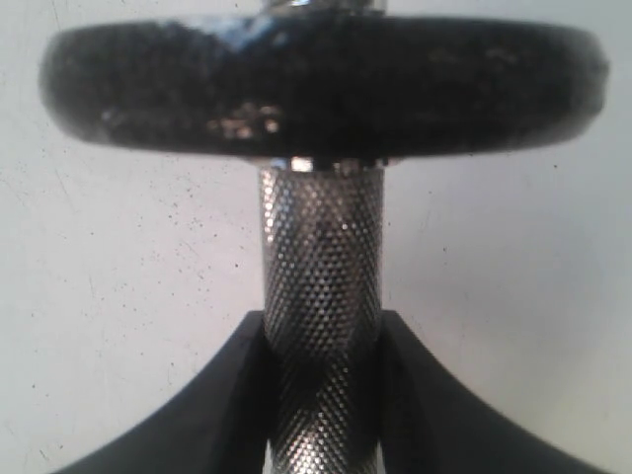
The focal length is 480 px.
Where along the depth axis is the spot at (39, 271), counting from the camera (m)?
0.195 m.
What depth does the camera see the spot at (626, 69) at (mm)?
141 mm.
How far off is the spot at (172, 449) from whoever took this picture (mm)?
64 mm.
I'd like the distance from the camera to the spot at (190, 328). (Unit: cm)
17.5 cm.
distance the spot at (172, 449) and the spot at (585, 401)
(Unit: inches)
5.1 in.
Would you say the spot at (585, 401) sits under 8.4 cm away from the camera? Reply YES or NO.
NO.
